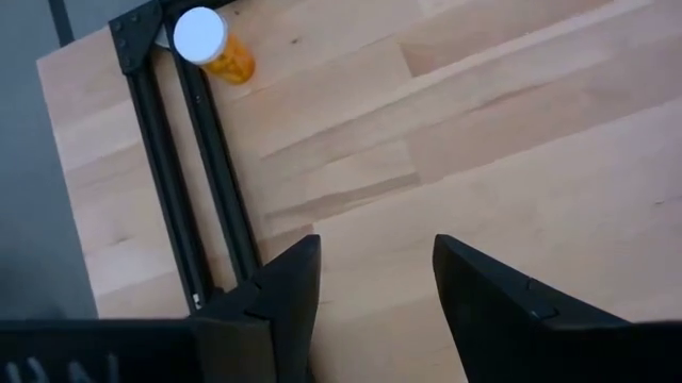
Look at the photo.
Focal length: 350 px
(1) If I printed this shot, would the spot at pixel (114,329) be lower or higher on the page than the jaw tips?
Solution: lower
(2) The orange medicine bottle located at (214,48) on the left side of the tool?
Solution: yep
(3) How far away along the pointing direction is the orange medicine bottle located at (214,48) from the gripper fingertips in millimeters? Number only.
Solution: 210
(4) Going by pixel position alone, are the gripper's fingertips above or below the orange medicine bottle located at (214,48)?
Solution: below
